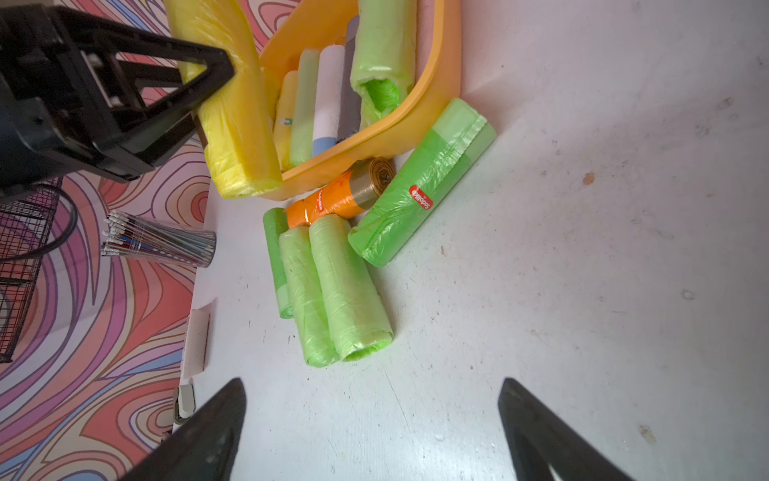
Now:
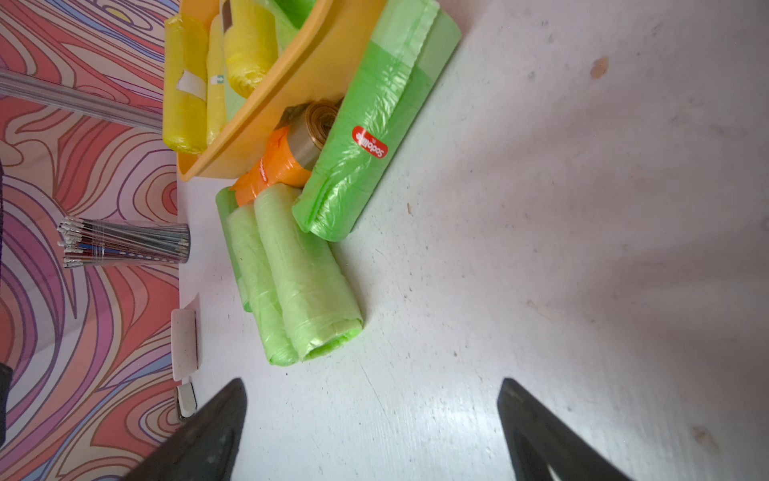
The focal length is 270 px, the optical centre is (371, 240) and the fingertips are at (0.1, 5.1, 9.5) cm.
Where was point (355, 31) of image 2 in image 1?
[420, 121]
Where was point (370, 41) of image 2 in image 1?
[432, 130]
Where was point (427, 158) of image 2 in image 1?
[460, 214]
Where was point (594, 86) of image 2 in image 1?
[584, 190]
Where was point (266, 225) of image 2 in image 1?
[321, 245]
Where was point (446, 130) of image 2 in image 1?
[478, 197]
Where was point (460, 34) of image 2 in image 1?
[495, 135]
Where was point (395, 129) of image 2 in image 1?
[441, 191]
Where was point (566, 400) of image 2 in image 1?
[556, 405]
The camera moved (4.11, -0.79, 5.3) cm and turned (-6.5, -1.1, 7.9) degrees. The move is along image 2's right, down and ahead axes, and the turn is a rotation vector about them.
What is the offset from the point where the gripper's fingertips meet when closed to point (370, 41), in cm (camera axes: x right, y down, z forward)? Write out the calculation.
In image 1: (432, 130)
Lens distortion: small
Corrected for the turn = (432, 130) rotated by (6.5, 1.1, -7.9) degrees = (422, 84)
Disparity in x = 422 - 370 = 52 px
Pixels from centre = 422 - 371 = 51 px
Depth = (focal length * move right - pixels from centre * move ahead) / disparity = (270 * 4.11 - 51 * 5.3) / 52 = (1109.7 - 270.3) / 52 = 839.4 / 52 = 16.1 cm
Right of the camera ≈ 0.0 cm
Down from the camera ≈ -11.0 cm
From the fingertips = (right, down, depth) - fingertips = (0.0, -11.0, 16.1) - (0.1, 5.1, 9.5) = (-0.1, -16.1, 6.6) cm
Would closing now pinch that exact spot? no
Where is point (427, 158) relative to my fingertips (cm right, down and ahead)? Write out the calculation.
In image 1: (460, 214)
Lens distortion: small
Corrected for the turn = (460, 214) rotated by (6.5, 1.1, -7.9) degrees = (461, 170)
Disparity in x = 461 - 427 = 34 px
Pixels from centre = 461 - 371 = 90 px
Depth = (focal length * move right - pixels from centre * move ahead) / disparity = (270 * 4.11 - 90 * 5.3) / 34 = (1109.7 - 477) / 34 = 632.7 / 34 = 18.6 cm
Right of the camera ≈ 3.8 cm
Down from the camera ≈ -5.3 cm
From the fingertips = (right, down, depth) - fingertips = (3.8, -5.3, 18.6) - (0.1, 5.1, 9.5) = (3.7, -10.4, 9.1) cm
Would closing now pinch that exact spot? no
